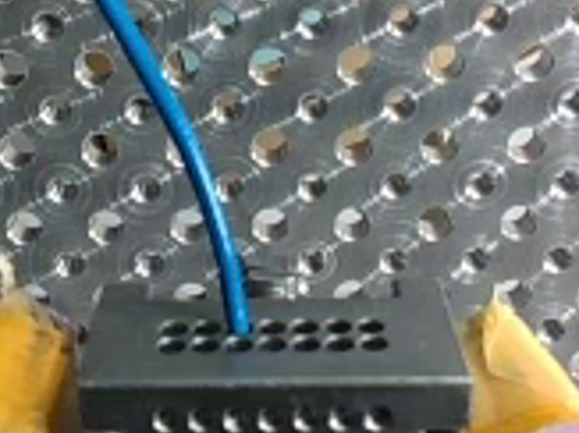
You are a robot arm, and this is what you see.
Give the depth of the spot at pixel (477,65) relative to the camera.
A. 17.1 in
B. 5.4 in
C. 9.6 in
C. 9.6 in
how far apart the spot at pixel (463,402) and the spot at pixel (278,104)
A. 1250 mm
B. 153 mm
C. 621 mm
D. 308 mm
B. 153 mm
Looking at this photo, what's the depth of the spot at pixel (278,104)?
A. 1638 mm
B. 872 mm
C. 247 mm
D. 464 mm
C. 247 mm
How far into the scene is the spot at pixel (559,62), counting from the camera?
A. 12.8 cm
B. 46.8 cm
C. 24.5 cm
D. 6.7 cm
C. 24.5 cm
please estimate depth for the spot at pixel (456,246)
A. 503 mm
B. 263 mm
B. 263 mm
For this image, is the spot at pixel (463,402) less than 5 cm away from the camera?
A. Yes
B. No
B. No
